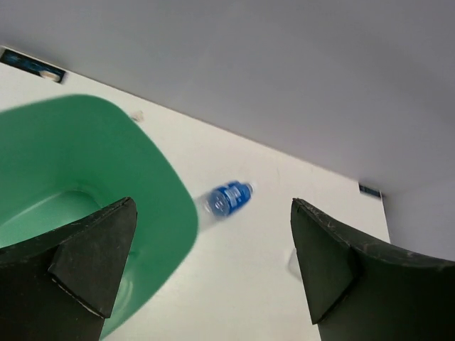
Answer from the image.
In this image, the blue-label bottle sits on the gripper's right.
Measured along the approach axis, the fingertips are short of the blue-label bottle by 0.233 m.
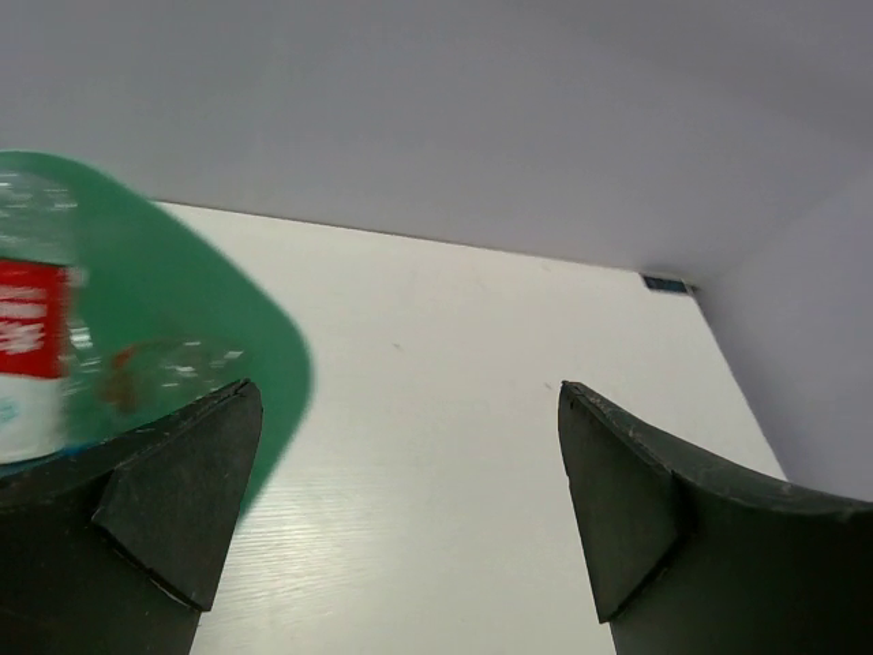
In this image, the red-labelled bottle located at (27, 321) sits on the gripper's left.
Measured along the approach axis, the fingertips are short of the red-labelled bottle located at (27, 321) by 0.065 m.
